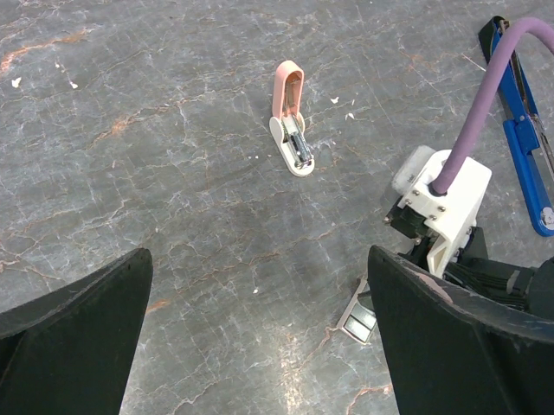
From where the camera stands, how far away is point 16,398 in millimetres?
66

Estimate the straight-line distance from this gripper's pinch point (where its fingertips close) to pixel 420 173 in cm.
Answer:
11.5

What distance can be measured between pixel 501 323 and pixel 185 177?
1.020 feet

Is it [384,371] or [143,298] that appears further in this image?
[384,371]

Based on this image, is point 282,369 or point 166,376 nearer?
point 166,376

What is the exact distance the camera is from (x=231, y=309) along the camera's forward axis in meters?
0.34

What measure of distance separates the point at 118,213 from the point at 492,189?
0.42 metres

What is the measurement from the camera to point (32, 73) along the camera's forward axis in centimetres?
33.2

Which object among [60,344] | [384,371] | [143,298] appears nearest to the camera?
[60,344]

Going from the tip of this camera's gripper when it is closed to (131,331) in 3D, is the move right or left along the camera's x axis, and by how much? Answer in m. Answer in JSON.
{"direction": "left", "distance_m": 0.041}

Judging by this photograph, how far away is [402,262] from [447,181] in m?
0.08

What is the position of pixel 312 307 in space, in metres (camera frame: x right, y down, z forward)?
(0.033, 0.096, 0.361)

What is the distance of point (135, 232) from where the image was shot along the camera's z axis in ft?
1.08

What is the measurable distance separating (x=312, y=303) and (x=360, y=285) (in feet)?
0.18

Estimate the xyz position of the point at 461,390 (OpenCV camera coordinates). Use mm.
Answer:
(39, 39, 81)

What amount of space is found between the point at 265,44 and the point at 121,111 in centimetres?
17.3

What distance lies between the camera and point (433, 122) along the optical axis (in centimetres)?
45.6

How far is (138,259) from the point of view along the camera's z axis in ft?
0.43

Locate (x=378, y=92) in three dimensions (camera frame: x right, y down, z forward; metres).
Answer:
(0.119, -0.136, 0.443)

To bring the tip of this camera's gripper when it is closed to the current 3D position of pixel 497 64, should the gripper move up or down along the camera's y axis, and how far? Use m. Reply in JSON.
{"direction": "up", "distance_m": 0.083}

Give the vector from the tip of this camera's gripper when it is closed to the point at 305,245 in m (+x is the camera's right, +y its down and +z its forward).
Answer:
(0.036, 0.018, 0.224)

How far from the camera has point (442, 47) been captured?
49.0 centimetres

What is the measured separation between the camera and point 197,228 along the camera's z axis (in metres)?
0.34

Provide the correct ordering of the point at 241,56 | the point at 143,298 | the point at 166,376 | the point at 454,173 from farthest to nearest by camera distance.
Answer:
1. the point at 241,56
2. the point at 166,376
3. the point at 454,173
4. the point at 143,298

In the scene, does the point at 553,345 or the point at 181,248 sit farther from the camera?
the point at 181,248

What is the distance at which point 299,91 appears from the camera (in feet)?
1.16

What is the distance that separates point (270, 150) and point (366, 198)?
115 mm
